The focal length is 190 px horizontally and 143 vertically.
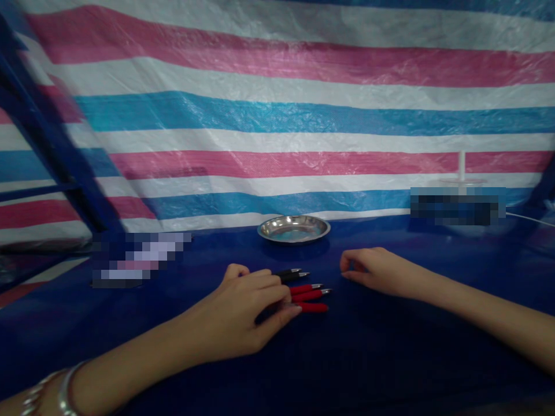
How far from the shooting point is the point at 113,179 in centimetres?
44.4

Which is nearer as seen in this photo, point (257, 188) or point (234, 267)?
point (234, 267)

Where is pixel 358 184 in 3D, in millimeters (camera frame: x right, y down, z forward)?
(213, -82, 476)

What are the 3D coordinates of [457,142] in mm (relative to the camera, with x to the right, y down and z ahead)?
(476, -231, 451)

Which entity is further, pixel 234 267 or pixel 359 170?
pixel 359 170

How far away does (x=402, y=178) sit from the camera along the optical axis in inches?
18.81

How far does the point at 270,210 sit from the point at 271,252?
135 mm

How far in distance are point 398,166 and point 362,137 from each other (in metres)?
0.141

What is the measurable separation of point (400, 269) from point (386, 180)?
0.395 meters

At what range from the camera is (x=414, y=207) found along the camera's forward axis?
0.472 meters

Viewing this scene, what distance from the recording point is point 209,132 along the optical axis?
390mm

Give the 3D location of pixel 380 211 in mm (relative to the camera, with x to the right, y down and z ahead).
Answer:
(291, 15, 504)

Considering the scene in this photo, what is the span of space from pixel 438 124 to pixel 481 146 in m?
0.148

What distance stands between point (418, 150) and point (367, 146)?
159 mm

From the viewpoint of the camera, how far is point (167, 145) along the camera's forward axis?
0.439m

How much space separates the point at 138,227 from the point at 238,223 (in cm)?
24.5

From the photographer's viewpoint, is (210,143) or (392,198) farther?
(392,198)

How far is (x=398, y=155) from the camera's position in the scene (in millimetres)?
447

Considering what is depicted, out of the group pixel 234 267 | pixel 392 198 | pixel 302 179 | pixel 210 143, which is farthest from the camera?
pixel 392 198

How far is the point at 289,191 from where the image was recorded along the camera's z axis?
1.509ft

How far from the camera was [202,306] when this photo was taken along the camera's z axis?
6.95 inches

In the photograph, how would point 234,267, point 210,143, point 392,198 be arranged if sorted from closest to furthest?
point 234,267 → point 210,143 → point 392,198

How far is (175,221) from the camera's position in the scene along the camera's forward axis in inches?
19.86
